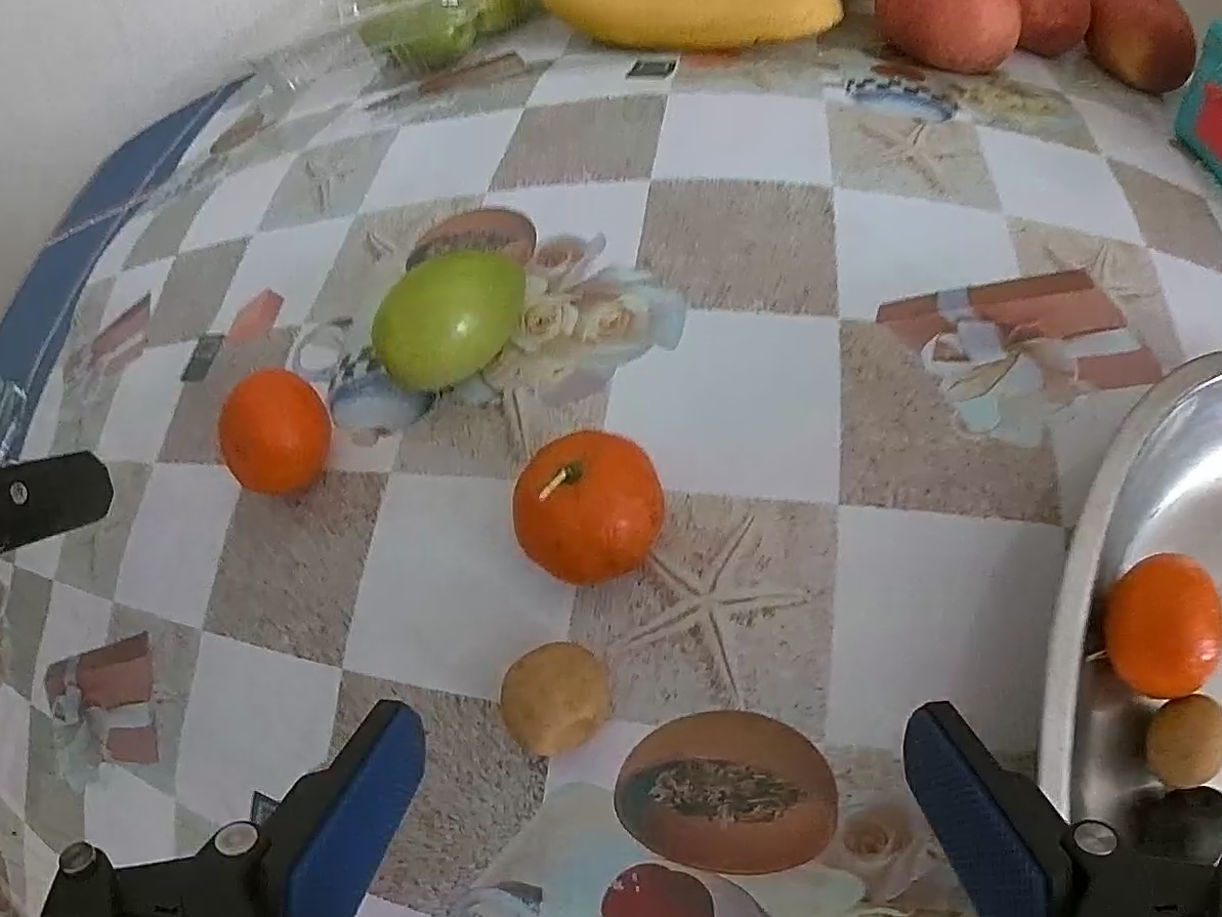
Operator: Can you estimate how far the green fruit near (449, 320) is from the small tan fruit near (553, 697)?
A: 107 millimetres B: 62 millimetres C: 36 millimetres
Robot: A
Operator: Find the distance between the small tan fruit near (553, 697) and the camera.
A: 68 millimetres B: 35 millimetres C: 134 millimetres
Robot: C
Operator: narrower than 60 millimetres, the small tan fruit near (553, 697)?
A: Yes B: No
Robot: A
